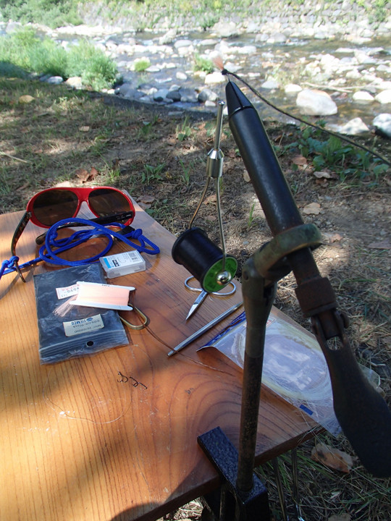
- Pixel (276,394) or the red sunglasses at (70,207), farther from camera?
- The red sunglasses at (70,207)
- Camera-to-clear plastic bag at (289,365) range?
- Approximately 19.1 in
- Please tell me the depth of the sunglass lens at (55,206) as seen from the camera.
- Approximately 25.8 in
- Depth of pixel (255,344) from the viewer?
- Approximately 12.8 in
- distance camera pixel (263,438)
- Approximately 16.9 in
- depth of pixel (353,249)
- Approximately 35.1 in
